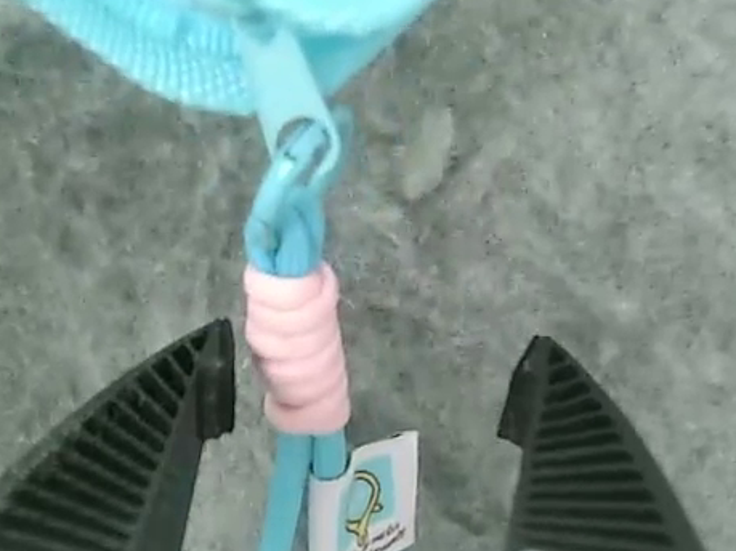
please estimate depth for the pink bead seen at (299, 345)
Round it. 5 inches
